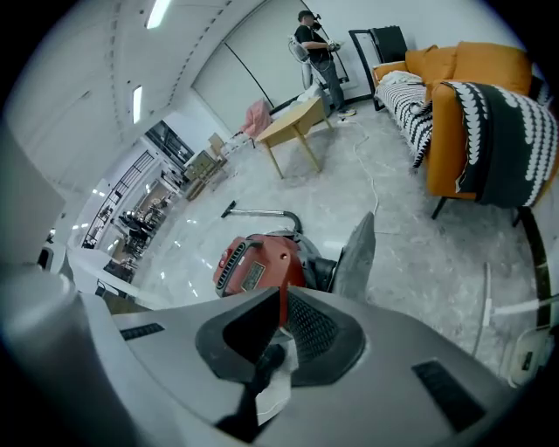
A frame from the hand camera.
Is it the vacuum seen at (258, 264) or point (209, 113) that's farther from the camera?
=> It would be point (209, 113).
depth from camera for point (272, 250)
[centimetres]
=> 26.0 cm, roughly.
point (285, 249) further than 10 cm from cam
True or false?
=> True
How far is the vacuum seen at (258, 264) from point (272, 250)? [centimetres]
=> Close to 3.8 cm.
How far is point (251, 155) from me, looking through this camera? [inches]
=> The camera is 102.5 in from point (251, 155).
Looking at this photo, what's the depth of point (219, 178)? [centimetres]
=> 296.8 cm from the camera.
